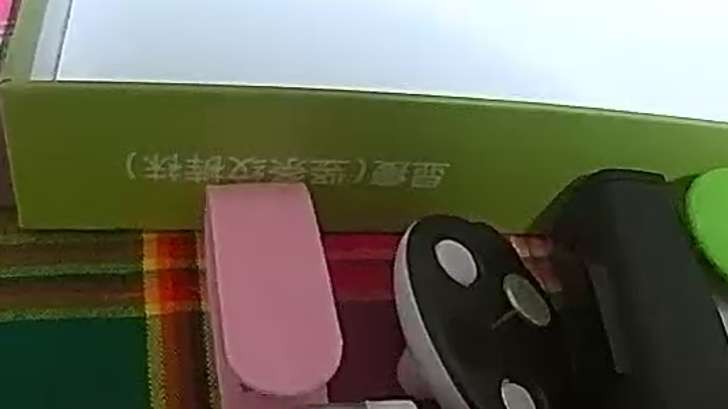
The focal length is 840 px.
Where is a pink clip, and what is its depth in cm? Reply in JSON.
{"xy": [267, 280], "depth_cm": 12.9}
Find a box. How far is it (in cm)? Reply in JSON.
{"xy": [411, 21], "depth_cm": 22.2}
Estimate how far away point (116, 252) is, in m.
0.156
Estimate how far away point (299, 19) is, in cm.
21.2
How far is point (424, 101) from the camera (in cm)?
14.1
